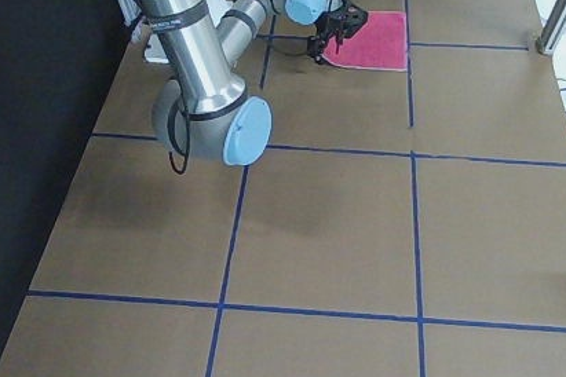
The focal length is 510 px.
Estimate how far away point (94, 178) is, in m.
1.194
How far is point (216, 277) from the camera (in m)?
1.054
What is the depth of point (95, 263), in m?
1.070
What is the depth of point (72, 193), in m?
1.166
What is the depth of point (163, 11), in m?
0.707
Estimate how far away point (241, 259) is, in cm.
108.1
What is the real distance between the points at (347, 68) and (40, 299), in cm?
92.4
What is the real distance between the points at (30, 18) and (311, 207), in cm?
74.3
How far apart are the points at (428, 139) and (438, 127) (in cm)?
4.9
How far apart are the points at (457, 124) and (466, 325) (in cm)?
51.7
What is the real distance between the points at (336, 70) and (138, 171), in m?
0.587
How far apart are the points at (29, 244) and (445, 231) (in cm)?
97.4
